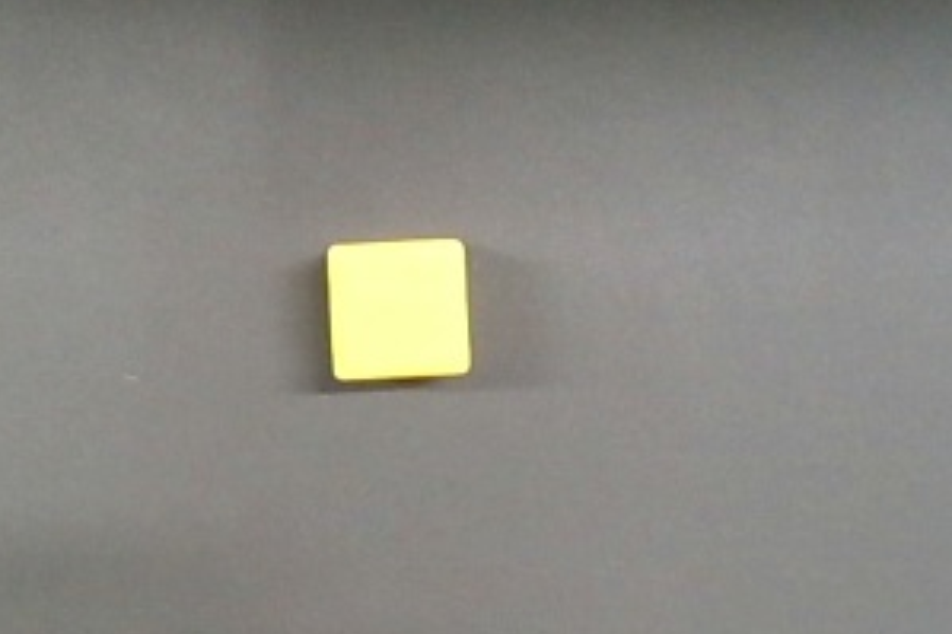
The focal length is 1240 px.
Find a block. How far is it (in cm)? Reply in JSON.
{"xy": [393, 291], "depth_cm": 45.4}
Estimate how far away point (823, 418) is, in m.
0.51
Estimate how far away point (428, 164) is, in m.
0.50
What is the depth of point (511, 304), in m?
0.50
